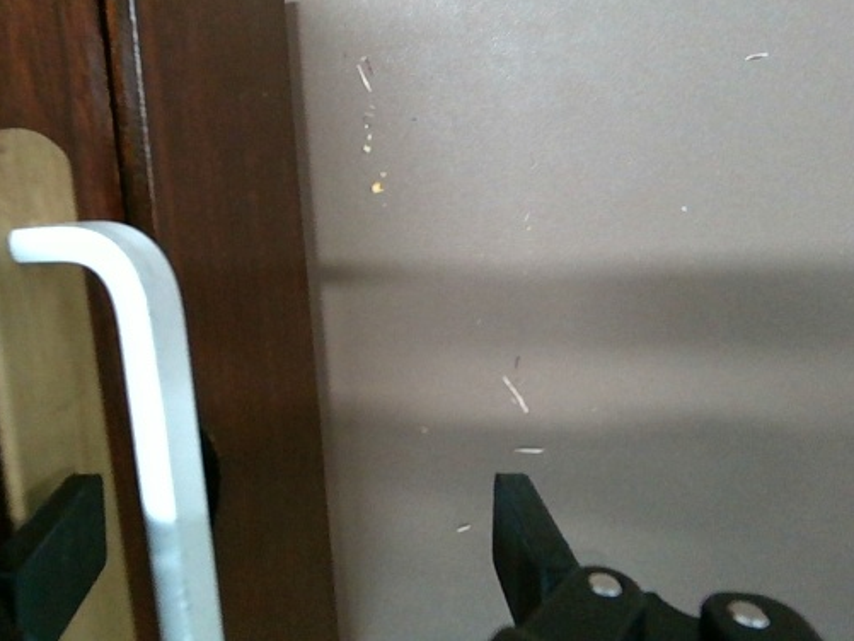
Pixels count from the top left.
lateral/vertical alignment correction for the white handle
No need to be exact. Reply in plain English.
29 mm to the left and 59 mm up to line up with the white handle.
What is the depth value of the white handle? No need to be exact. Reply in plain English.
127 mm or so.
